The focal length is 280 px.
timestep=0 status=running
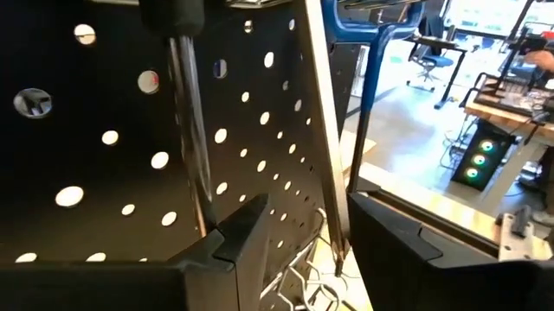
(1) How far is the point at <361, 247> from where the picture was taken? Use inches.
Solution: around 3.4 inches
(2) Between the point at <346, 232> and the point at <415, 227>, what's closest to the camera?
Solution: the point at <415, 227>
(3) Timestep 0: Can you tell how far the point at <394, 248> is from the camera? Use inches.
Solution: around 2.6 inches
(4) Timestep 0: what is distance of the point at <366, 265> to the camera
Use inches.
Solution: around 3.3 inches
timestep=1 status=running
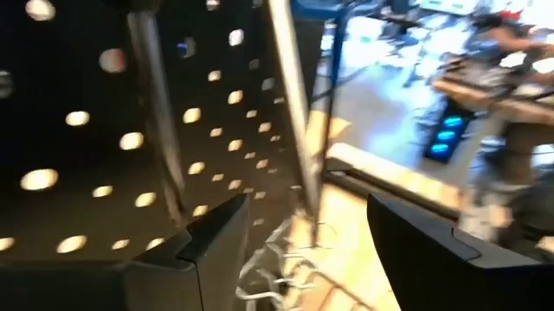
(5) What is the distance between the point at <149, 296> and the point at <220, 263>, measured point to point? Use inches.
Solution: around 1.3 inches
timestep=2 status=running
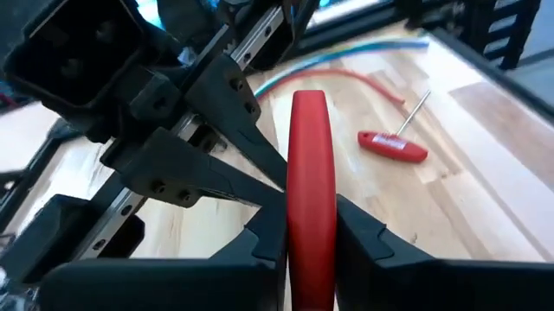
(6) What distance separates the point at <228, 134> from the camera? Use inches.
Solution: around 5.1 inches
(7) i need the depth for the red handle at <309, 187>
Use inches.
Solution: around 3.3 inches
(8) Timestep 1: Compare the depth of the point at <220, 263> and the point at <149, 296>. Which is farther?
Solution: the point at <220, 263>
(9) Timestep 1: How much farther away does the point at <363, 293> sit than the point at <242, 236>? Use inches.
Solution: around 11.0 inches
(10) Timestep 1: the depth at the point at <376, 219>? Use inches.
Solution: around 3.7 inches
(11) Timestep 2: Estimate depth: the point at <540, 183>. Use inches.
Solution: around 9.5 inches
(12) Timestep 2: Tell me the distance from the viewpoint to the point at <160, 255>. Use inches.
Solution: around 12.4 inches
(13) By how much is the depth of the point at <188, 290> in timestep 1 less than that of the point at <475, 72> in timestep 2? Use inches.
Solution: 11.9 inches
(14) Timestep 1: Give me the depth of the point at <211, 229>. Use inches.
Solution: around 2.9 inches
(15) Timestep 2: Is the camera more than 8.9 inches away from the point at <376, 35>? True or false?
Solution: true
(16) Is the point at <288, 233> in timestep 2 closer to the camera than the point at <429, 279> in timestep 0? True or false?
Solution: false
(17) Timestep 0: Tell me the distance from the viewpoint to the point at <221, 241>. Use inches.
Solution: around 2.6 inches
